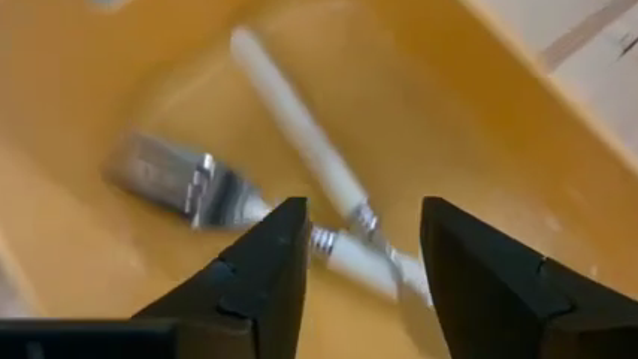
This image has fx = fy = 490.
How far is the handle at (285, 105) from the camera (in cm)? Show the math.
True size: about 8.3 cm
Edges: (235, 32), (356, 208)
Apparent size = sqrt((356 - 235)^2 + (208 - 32)^2) = 214 px
Distance = focal length * true size / apparent size = 490 * 8.3 / 214 = 19.0 cm
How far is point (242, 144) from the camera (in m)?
0.19
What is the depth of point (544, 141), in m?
0.16
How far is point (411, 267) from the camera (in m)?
0.17
